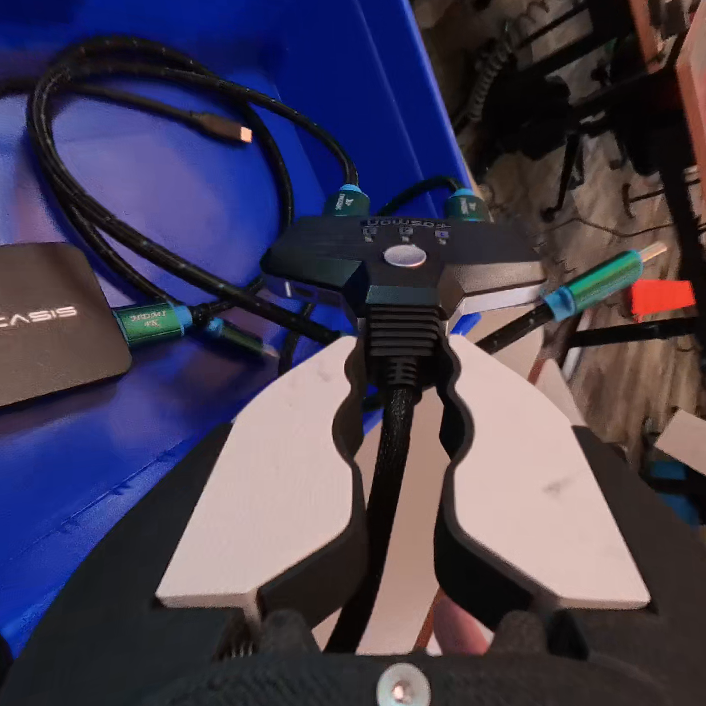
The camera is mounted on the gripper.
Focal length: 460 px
Prompt: depth from camera for the point at (259, 402)
Response: 0.10 meters.

Prompt: depth from camera for the flat black box located at (3, 323)
Response: 0.19 meters.

Prompt: depth from camera for the switch located at (403, 264)
Response: 0.15 meters.

Prompt: depth from camera for the point at (568, 175)
Response: 2.11 meters.

Prompt: depth from camera for the point at (100, 451)
Response: 0.22 meters.

Prompt: depth from camera for the point at (357, 439)
Response: 0.11 meters.

Prompt: Say the depth of the point at (585, 188).
Response: 2.61 meters.

Prompt: Please tell me the depth of the point at (444, 493) as seen from the camera.
Response: 0.08 meters.

